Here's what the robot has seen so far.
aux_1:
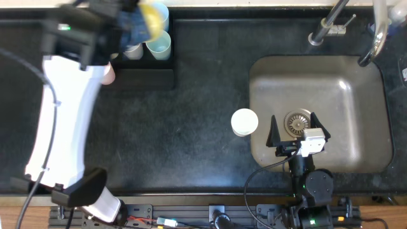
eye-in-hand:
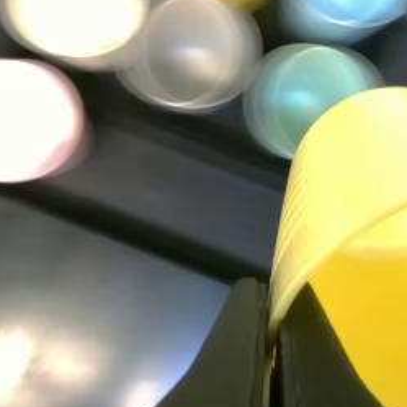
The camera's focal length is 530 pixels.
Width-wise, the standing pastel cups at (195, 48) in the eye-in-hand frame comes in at 7.5 centimetres.
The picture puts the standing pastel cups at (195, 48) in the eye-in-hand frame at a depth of 34.1 centimetres.
